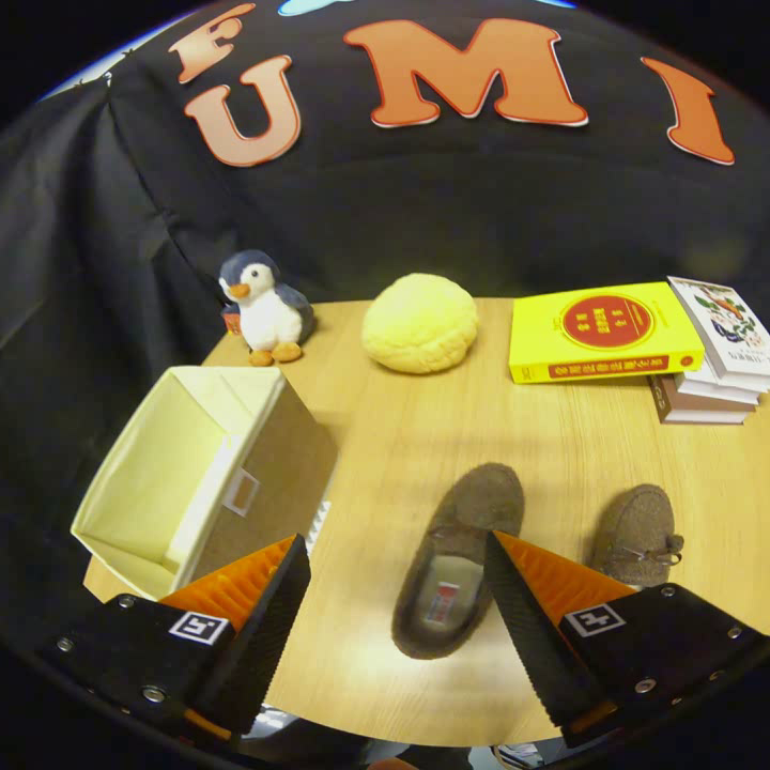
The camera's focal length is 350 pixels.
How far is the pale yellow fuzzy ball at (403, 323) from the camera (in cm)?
48.2
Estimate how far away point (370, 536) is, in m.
0.36
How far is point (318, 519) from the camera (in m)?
0.39
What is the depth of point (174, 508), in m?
0.39
